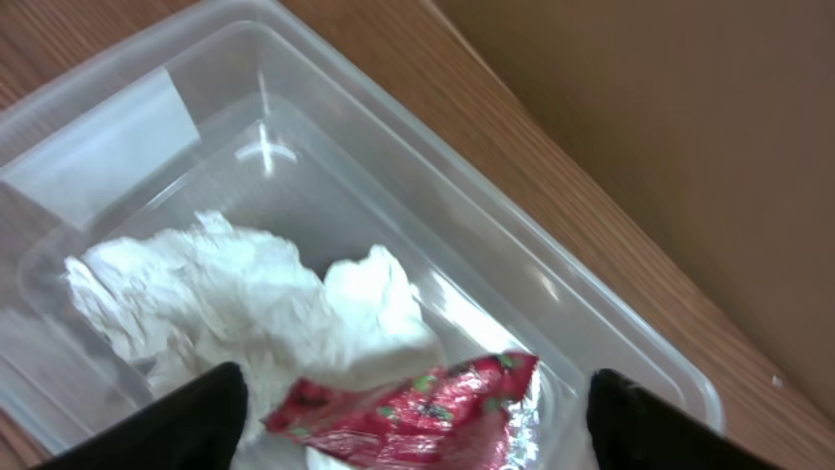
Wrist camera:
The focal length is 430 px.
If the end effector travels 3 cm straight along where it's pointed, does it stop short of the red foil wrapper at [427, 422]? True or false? true
